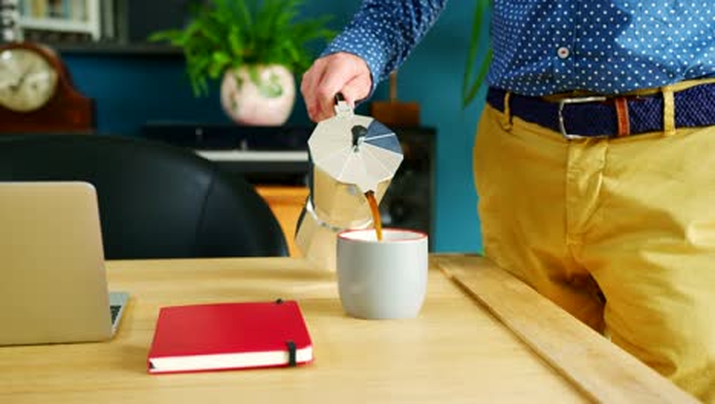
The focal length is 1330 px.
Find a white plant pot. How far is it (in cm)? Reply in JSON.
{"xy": [258, 94], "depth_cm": 302.3}
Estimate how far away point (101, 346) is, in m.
1.26
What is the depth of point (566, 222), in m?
1.64
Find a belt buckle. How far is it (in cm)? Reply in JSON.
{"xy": [578, 101], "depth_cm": 158.7}
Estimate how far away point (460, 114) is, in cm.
348.3
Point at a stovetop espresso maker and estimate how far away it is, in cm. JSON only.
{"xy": [344, 179], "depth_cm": 133.9}
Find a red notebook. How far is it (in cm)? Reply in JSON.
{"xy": [229, 337], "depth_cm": 123.0}
